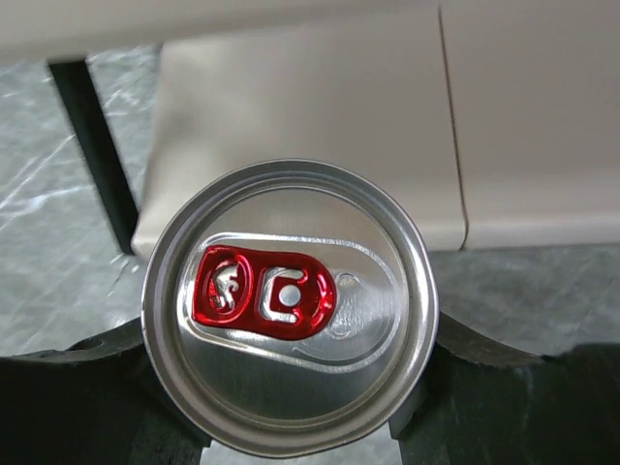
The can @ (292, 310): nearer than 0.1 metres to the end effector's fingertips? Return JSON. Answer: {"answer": true}
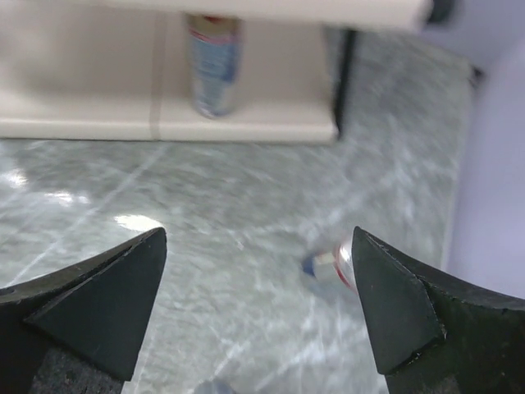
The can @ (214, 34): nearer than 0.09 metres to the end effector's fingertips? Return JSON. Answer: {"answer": false}
